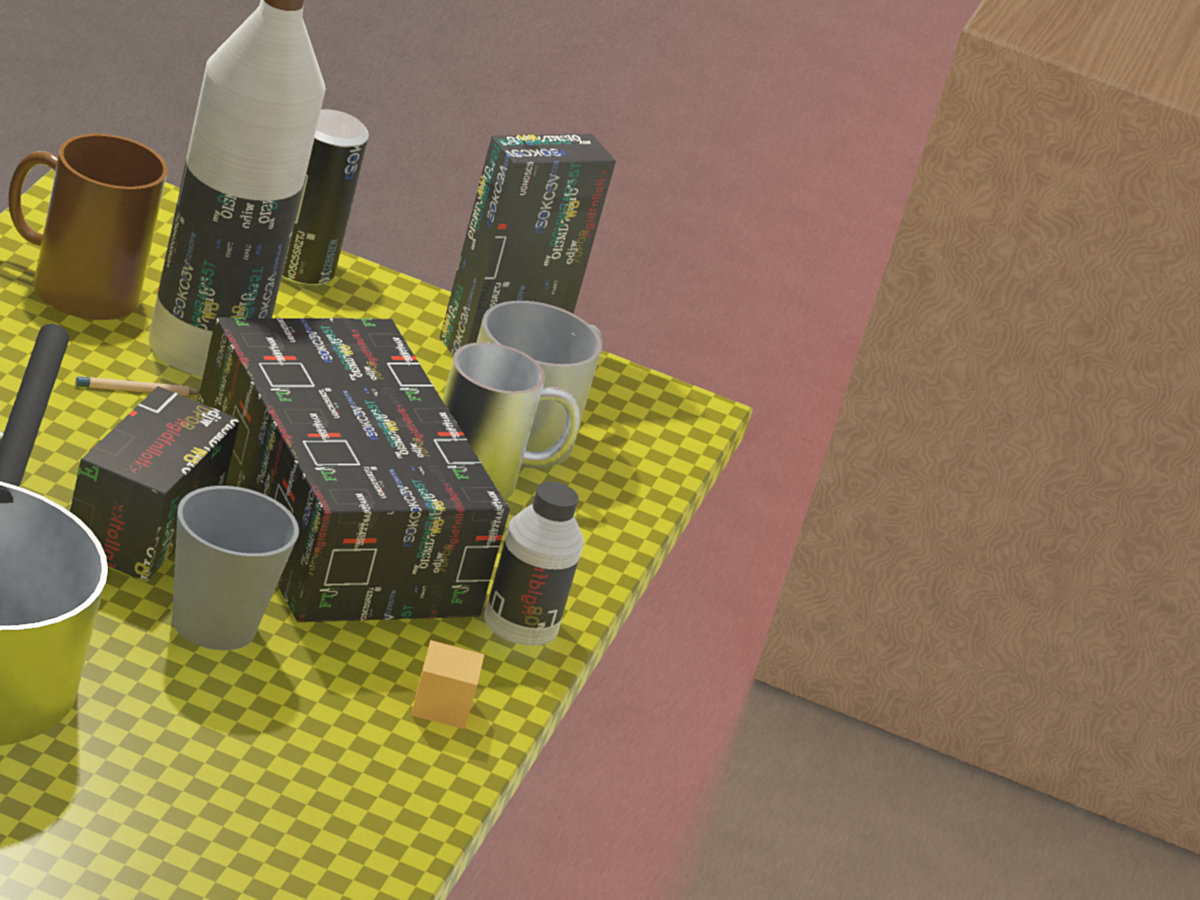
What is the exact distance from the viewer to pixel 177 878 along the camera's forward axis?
2.47 meters

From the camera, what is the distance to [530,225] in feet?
9.95

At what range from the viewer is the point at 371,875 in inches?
99.19

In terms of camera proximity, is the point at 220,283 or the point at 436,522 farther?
the point at 220,283

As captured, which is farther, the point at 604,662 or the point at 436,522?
the point at 604,662

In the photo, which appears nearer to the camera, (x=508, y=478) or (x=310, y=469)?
(x=310, y=469)

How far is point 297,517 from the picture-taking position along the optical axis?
107.55 inches

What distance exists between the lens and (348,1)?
5.39 meters

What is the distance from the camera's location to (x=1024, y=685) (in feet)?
13.55

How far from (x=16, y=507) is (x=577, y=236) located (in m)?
0.60

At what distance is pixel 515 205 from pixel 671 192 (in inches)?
84.26

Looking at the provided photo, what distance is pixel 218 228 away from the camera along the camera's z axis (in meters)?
2.91

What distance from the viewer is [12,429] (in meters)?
2.66

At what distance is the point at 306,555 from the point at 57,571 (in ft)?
0.60

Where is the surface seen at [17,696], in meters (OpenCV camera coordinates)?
(-0.368, 0.156, 2.521)

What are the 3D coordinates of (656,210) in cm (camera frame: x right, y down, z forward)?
(7.2, -30.6, 509.0)

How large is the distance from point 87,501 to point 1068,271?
4.776ft
